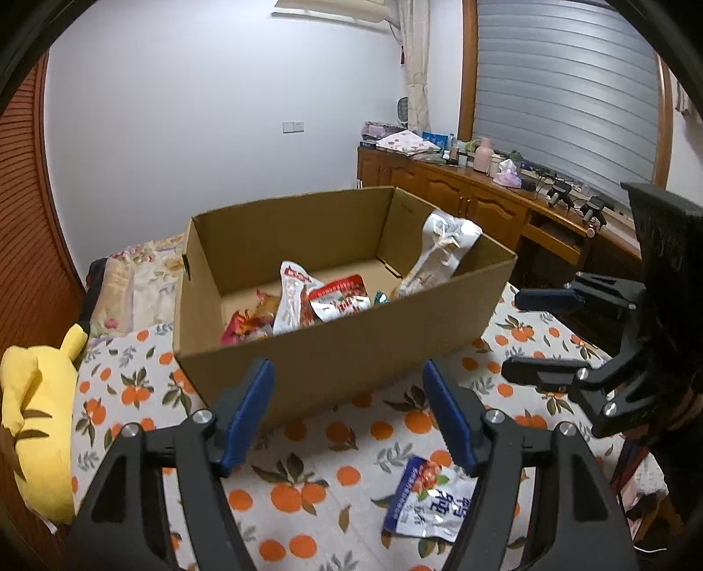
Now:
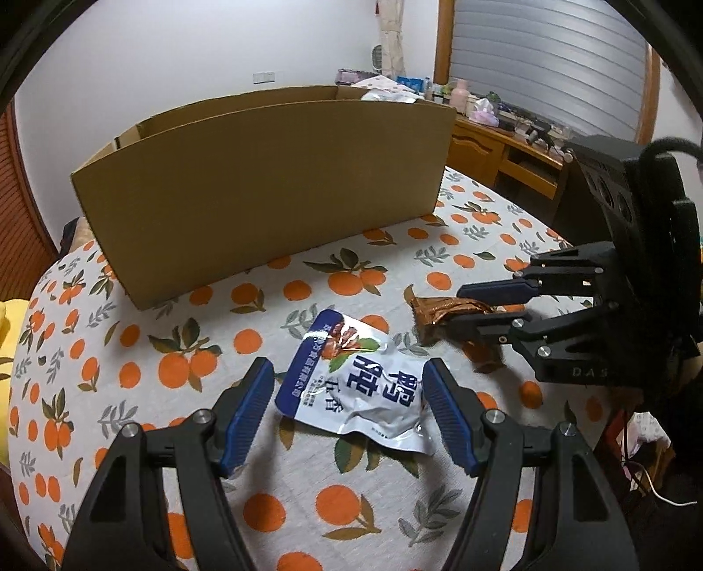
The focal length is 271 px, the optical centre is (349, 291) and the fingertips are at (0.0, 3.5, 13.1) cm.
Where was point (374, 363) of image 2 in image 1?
[447, 494]
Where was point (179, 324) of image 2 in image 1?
[282, 458]
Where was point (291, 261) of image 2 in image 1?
[372, 399]
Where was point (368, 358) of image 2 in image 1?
[443, 490]
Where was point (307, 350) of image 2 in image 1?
[402, 488]
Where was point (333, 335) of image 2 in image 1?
[419, 476]
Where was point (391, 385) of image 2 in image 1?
[458, 508]
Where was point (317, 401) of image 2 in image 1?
[409, 519]
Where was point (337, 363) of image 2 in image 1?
[423, 495]
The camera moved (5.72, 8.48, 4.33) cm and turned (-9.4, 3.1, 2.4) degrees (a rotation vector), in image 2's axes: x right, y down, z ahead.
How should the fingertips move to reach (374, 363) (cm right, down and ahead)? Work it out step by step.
Match in image 1: (447, 494)
Lens distortion: too large to triangulate
Depth by eye ≈ 13.2 cm
Right of the camera = (x − centre x) × depth / focal length = (374 − 349) × 13.2 / 271 = 1.2 cm
Down from the camera = (y − centre y) × depth / focal length = (363 − 291) × 13.2 / 271 = 3.5 cm
From the fingertips = (right, down, depth) − fingertips = (1.2, 3.5, 13.2) − (0.0, 3.5, 13.1) = (1.2, 0.0, 0.1) cm
Between the fingers? yes
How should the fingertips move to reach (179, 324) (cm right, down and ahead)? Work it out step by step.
Match in image 1: (282, 458)
Lens distortion: too large to triangulate
Depth by eye ≈ 16.1 cm
Right of the camera ≈ -11.8 cm
Down from the camera ≈ 2.3 cm
From the fingertips = (right, down, depth) − fingertips = (-11.8, 2.3, 16.1) − (0.0, 3.5, 13.1) = (-11.8, -1.2, 3.0) cm
Between the fingers? no
